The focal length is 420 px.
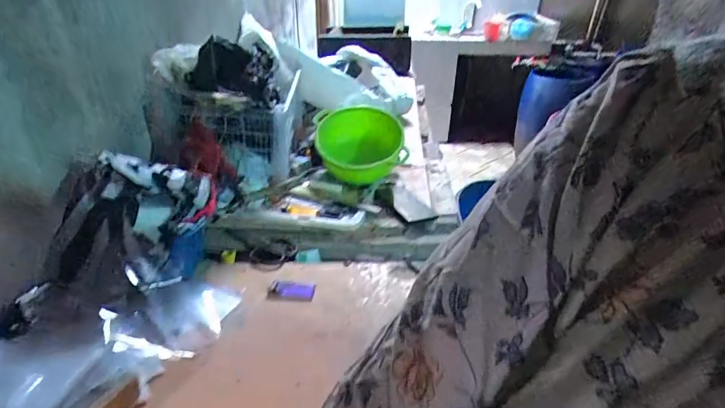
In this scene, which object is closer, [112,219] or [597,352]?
[597,352]

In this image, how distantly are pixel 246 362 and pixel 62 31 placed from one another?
1.989ft

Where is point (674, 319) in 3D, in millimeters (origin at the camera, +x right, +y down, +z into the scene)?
(111, 41, 149)

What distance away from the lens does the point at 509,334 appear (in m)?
0.201

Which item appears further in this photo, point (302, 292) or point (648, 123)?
point (302, 292)

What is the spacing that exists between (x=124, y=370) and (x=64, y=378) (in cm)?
6.6

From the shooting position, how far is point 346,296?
2.338ft

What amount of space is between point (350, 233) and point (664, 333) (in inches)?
28.26

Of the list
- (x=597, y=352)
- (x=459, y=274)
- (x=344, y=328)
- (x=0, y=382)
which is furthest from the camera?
(x=344, y=328)

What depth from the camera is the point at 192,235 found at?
70.4 cm

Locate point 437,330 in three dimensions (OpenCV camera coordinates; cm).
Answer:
(4.1, 6.9, 23.1)

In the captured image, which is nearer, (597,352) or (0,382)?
(597,352)

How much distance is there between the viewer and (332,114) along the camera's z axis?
103.3 centimetres

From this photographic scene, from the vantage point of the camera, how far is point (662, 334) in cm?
15.0

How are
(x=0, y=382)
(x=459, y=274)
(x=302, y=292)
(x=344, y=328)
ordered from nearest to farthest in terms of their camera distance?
(x=459, y=274) → (x=0, y=382) → (x=344, y=328) → (x=302, y=292)

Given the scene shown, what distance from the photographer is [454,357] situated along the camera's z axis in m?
0.225

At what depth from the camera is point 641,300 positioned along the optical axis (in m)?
0.157

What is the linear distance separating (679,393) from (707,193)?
0.237ft

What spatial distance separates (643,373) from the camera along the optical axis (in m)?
0.152

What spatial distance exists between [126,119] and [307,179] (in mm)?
404

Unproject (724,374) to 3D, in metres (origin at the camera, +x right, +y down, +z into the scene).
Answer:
(0.116, 0.055, 0.135)

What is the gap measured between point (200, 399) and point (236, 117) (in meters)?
0.572

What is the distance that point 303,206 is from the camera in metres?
0.908
